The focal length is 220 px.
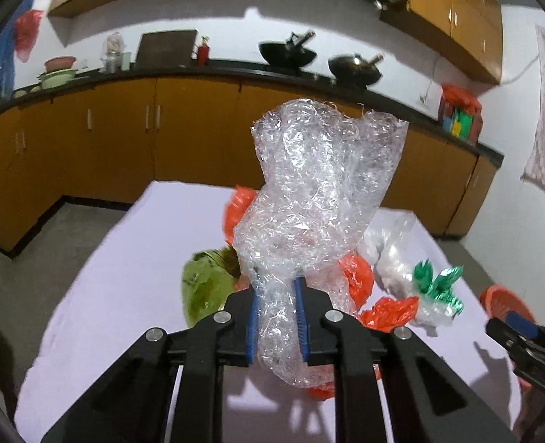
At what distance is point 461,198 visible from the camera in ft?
3.887

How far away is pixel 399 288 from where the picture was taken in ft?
0.822

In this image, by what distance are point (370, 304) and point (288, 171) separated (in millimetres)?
221

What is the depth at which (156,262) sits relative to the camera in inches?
9.71

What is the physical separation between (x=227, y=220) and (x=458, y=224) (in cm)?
186.4

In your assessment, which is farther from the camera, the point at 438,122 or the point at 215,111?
the point at 438,122

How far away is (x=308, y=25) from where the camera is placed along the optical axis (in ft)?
3.405

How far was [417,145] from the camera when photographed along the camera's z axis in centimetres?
98.2

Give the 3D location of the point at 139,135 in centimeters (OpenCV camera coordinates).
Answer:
(-63.9, -40.5, 87.7)

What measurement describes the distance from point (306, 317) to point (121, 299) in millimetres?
215

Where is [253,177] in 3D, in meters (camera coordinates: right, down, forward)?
(-0.091, -0.211, 1.052)

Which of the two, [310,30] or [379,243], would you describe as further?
[310,30]

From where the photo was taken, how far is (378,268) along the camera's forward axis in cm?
27.9

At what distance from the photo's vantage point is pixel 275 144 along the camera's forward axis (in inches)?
4.29

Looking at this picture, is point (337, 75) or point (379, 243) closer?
point (379, 243)

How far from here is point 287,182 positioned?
0.355 ft

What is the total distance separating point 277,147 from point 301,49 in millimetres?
1066
